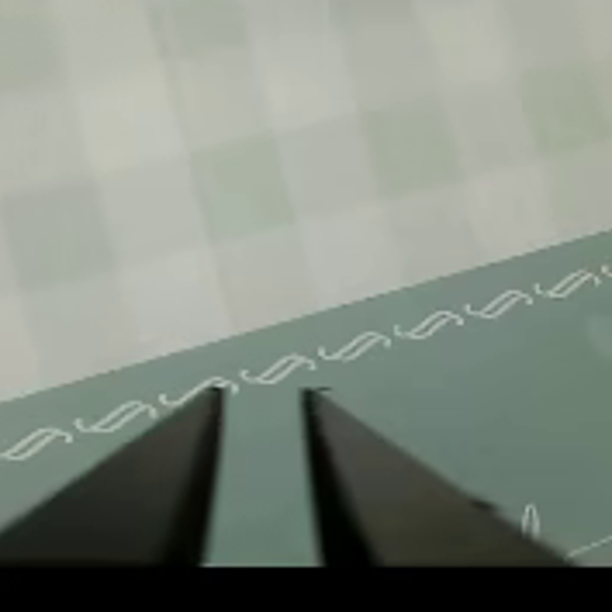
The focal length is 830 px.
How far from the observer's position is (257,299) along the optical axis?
34.6 centimetres

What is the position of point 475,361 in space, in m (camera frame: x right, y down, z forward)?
(0.074, 0.024, 0.369)

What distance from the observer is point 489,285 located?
1.219ft

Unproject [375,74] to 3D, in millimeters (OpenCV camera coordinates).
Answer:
(30, -101, 362)

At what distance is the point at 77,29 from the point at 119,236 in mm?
86

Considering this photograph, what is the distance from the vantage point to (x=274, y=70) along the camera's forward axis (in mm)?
351

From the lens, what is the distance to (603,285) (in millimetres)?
386

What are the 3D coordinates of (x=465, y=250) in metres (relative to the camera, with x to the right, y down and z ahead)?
(0.070, -0.024, 0.369)

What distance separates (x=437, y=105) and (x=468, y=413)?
136mm

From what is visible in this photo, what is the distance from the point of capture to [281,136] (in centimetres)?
35.0

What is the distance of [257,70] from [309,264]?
85 mm

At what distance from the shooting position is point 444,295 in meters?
0.366

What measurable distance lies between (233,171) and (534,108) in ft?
0.466

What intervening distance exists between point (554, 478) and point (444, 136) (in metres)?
0.160

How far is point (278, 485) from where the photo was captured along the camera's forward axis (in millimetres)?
346

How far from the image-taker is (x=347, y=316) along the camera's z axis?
355mm

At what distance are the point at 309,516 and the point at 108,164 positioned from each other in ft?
0.548

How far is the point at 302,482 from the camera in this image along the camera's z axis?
0.348 m
